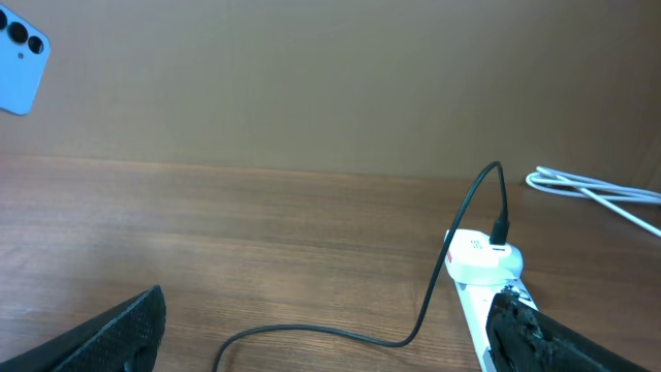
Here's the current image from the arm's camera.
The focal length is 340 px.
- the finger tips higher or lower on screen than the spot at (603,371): higher
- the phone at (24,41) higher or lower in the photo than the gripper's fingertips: higher
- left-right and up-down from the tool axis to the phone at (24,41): left 22.9cm, up 6.5cm
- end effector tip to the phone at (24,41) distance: 30.9cm
